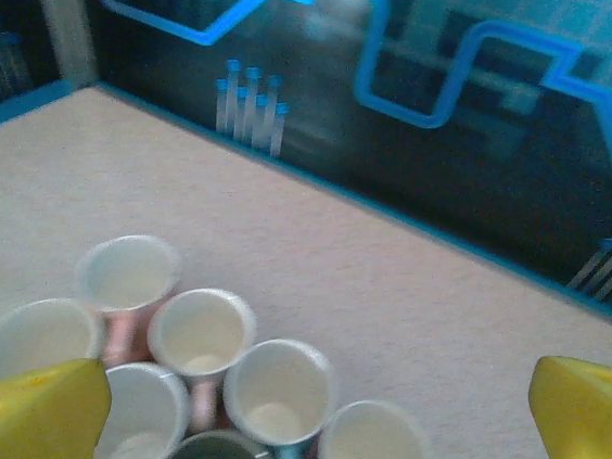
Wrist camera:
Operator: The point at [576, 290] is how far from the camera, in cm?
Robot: about 60.8 centimeters
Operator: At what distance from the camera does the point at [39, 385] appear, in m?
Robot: about 0.077 meters
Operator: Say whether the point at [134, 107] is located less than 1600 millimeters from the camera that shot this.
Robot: yes
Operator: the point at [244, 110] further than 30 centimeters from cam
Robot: yes
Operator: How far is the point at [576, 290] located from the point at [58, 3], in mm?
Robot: about 958 millimeters
